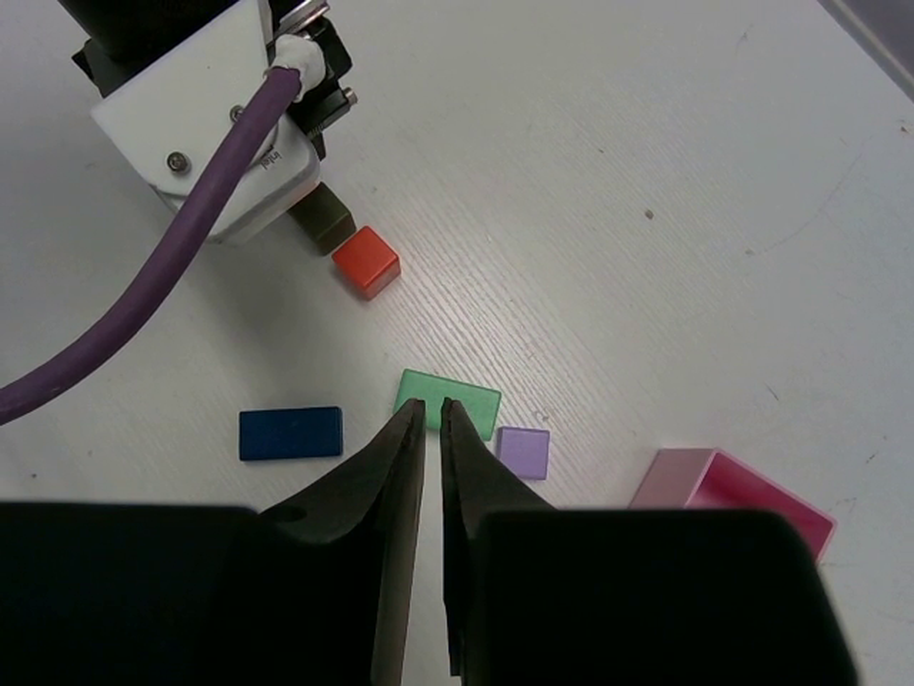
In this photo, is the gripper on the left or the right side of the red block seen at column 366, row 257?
right
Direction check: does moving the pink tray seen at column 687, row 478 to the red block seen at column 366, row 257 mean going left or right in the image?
left
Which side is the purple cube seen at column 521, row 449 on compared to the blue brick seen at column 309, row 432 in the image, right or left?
right
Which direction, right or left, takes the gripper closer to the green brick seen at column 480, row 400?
right
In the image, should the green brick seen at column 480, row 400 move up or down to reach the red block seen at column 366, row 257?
up
